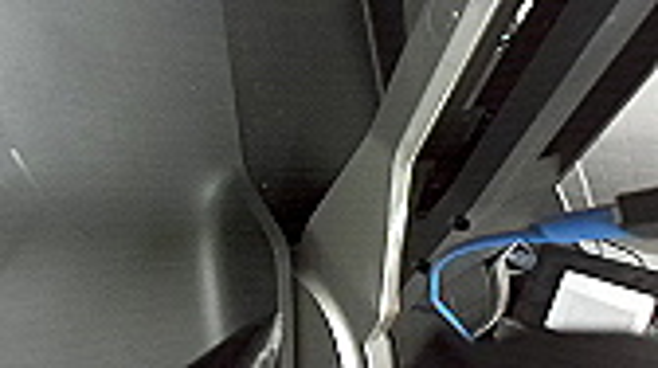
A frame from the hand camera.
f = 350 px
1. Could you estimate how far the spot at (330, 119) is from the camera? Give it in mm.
327 millimetres
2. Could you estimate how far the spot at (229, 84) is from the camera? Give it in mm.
233 millimetres
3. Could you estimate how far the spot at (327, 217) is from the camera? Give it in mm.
211 millimetres
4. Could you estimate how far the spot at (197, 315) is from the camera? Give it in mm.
227 millimetres
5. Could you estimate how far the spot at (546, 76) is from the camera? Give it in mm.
135 millimetres
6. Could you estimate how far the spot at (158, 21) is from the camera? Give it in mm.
205 millimetres
